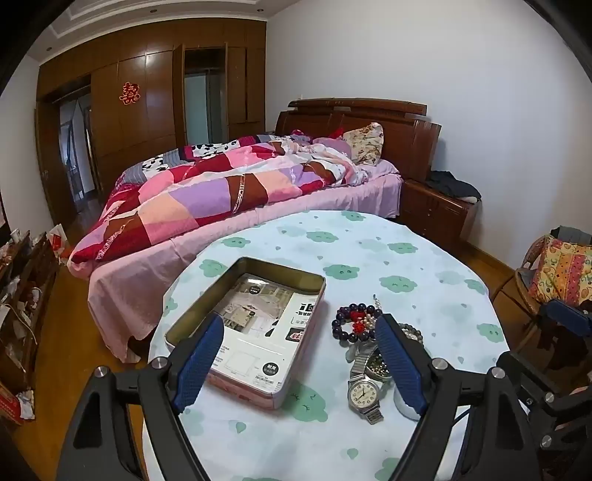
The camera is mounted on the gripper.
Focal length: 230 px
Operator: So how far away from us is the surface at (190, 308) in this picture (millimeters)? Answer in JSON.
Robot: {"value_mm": 266}
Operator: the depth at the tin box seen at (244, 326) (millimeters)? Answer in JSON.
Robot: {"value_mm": 306}
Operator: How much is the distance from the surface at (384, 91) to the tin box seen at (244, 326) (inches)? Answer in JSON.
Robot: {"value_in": 86.1}
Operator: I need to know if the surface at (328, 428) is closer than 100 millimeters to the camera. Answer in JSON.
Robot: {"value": false}
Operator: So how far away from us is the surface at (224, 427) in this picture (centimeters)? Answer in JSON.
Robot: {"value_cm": 17.9}
